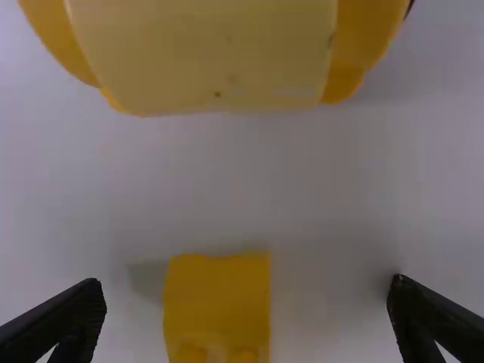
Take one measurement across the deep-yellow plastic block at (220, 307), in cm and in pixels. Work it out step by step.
Actual size: about 3.0 cm
Opposite edges: (163, 307), (270, 307)
Apparent size = 270 - 163 = 107 px
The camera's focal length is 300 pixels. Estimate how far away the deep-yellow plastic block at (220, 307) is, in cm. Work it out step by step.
Distance = focal length * actual size / apparent size = 300 * 3.0 / 107 = 8.4 cm
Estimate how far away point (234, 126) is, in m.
0.076
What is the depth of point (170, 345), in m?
0.082
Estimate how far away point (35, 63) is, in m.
0.074
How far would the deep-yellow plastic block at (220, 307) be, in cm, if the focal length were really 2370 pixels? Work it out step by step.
Distance = focal length * actual size / apparent size = 2370 * 3.0 / 107 = 66.4 cm
